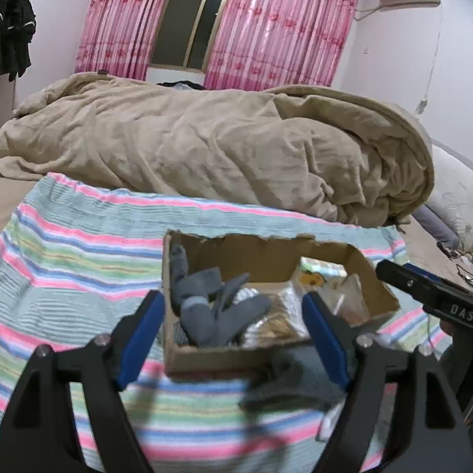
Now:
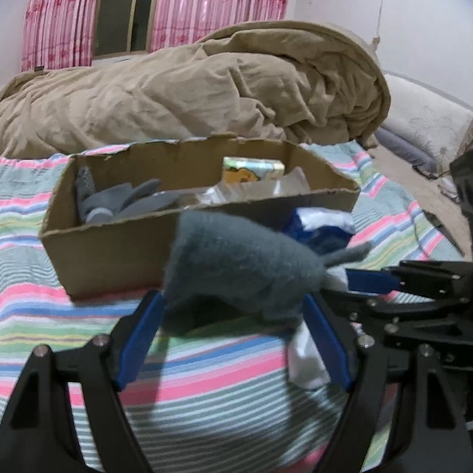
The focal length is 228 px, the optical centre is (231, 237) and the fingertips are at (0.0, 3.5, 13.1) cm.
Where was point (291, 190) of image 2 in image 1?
[351, 305]
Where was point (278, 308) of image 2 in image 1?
[331, 398]
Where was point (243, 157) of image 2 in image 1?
[315, 258]
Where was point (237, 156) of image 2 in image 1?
[311, 257]
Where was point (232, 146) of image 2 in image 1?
[308, 246]
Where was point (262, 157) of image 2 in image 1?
[329, 260]
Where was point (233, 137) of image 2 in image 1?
[312, 238]
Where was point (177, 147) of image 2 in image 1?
[266, 243]
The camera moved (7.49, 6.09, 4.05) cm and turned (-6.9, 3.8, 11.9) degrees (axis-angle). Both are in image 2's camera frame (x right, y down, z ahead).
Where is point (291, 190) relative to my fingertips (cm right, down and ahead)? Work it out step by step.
In image 1: (351, 305)
Lens distortion: too large to triangulate
Depth ≈ 20.4 cm
Right of the camera ≈ 5.6 cm
Down from the camera ≈ -4.4 cm
Offset = (right, down, depth) - fingertips = (5.6, -4.4, 20.4) - (0.0, 3.5, 13.1) = (5.6, -7.9, 7.3) cm
Between the fingers? no
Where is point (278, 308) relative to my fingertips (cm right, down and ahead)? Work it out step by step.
In image 1: (331, 398)
Lens distortion: too large to triangulate
Depth ≈ 13.0 cm
Right of the camera ≈ 2.8 cm
Down from the camera ≈ 4.3 cm
Offset = (right, down, depth) - fingertips = (2.8, 4.3, 13.0) - (0.0, 3.5, 13.1) = (2.8, 0.8, -0.1) cm
Between the fingers? maybe
